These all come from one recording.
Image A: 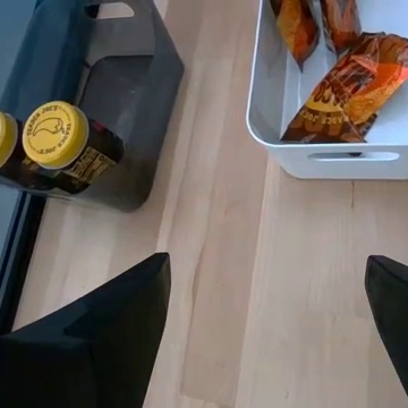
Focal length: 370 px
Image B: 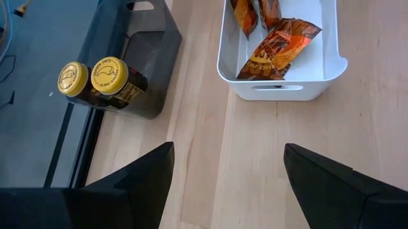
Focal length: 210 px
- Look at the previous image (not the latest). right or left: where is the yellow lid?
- left
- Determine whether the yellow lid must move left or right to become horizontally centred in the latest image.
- right
